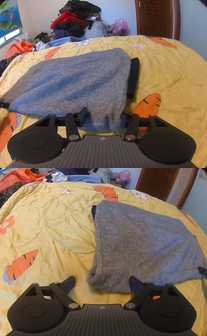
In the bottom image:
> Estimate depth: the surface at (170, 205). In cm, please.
The camera sees the surface at (170, 205) at a depth of 45.1 centimeters.
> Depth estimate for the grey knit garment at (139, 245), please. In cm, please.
The grey knit garment at (139, 245) appears at a camera distance of 19.3 centimeters.
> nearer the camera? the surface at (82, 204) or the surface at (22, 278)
Of the surface at (82, 204) and the surface at (22, 278), nearest the camera position is the surface at (22, 278).
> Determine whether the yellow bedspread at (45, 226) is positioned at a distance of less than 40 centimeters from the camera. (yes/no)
yes
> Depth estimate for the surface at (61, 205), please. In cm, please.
The surface at (61, 205) is at a depth of 25.3 centimeters.
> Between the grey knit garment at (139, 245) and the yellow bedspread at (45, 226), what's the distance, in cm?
Between the grey knit garment at (139, 245) and the yellow bedspread at (45, 226), the distance is 22.0 centimeters.
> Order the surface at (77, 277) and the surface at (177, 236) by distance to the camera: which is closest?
Of the surface at (77, 277) and the surface at (177, 236), the one in front from the camera's view is the surface at (77, 277).
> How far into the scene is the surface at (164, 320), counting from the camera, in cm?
The image puts the surface at (164, 320) at a depth of 3.9 centimeters.
